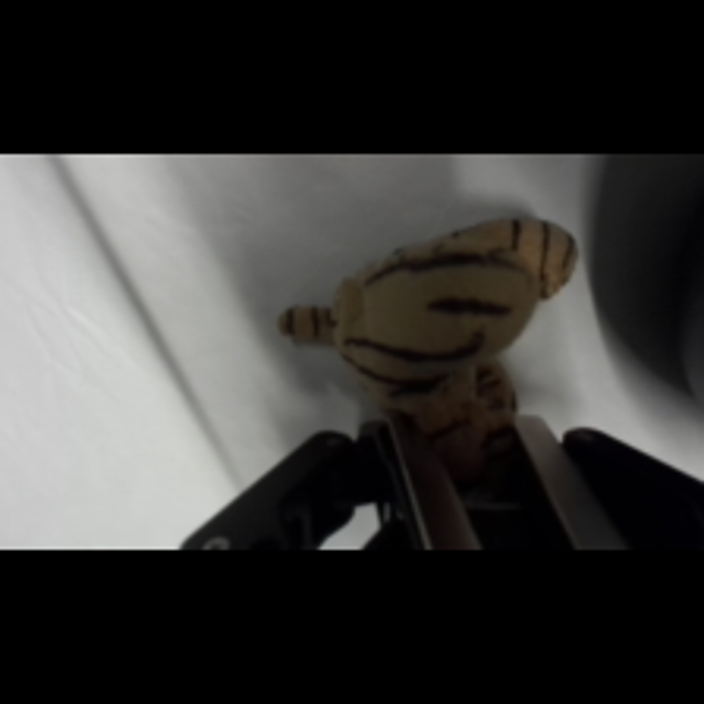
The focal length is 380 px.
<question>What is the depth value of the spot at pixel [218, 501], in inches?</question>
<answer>Maybe 7.2 inches.</answer>
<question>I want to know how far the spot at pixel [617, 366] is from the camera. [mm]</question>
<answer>That's 155 millimetres.</answer>
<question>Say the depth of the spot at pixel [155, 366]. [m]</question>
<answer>The depth is 0.163 metres.</answer>
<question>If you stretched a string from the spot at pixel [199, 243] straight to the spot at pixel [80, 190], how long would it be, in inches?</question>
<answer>They're about 1.9 inches apart.</answer>
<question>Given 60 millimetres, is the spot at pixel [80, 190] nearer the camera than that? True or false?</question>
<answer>False.</answer>
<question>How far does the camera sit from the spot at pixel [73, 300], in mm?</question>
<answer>Approximately 156 millimetres.</answer>
